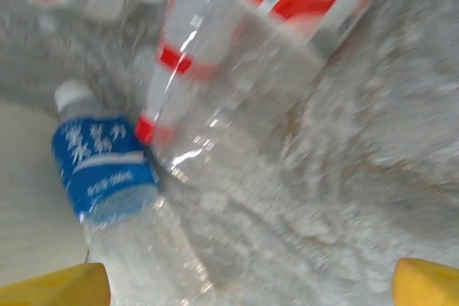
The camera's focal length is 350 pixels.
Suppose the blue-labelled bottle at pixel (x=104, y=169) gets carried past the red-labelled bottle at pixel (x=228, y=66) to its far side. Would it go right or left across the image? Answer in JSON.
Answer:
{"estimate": "right"}
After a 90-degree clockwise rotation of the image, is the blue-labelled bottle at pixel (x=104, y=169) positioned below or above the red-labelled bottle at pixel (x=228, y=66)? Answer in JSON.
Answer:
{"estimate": "above"}
